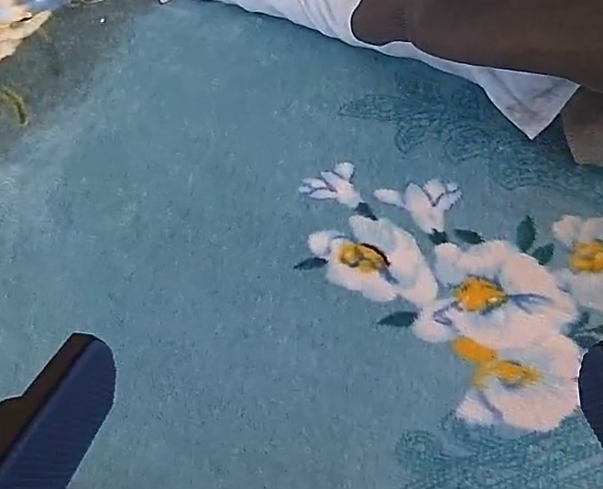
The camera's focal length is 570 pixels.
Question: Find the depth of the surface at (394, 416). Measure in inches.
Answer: Looks like 10.0 inches.

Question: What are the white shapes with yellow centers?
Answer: They are flowers in the pattern on the fabric.

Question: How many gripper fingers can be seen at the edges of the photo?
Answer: Two.

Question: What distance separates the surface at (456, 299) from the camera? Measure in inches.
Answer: It's 11.2 inches away.

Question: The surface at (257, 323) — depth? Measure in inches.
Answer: 11.0 inches.

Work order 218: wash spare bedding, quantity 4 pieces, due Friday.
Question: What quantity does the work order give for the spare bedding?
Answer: 4 pieces

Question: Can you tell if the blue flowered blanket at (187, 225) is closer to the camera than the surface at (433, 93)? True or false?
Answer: true

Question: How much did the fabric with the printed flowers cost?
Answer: The photo can't show what the fabric cost.

